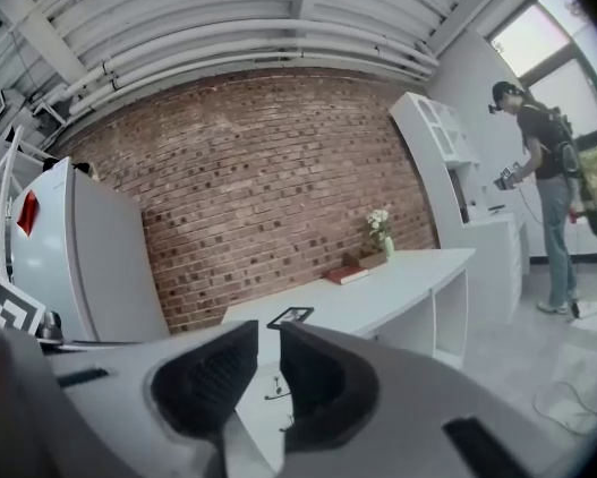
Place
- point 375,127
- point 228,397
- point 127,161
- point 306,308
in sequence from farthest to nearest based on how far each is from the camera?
point 375,127 → point 127,161 → point 306,308 → point 228,397

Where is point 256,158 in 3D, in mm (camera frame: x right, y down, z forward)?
(-252, -513, 993)

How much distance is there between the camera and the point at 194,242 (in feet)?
2.839

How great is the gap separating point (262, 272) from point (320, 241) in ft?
1.304

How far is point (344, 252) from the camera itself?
1.103 metres

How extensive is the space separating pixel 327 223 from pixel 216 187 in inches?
28.28

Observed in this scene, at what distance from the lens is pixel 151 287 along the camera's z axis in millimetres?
688

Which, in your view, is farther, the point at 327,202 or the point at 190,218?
the point at 327,202

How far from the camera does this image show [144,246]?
71.4cm

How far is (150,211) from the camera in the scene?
0.797 metres

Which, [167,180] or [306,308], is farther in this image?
[167,180]

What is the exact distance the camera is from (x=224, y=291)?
0.894 meters

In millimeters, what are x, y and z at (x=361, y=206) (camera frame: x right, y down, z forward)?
(441, -221, 1164)

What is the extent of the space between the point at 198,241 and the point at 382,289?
3.095ft

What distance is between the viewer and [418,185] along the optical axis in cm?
134.7

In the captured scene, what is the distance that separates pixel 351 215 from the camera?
1.136 metres

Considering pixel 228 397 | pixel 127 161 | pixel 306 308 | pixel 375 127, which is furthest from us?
pixel 375 127

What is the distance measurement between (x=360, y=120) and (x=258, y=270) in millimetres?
1408

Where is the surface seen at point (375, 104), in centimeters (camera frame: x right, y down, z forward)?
(75.0, -122.4, 131.5)

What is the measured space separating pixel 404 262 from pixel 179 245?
125.4cm

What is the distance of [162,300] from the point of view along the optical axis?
0.786 metres

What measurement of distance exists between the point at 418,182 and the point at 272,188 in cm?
127.7

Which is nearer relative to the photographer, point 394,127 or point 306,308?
point 306,308
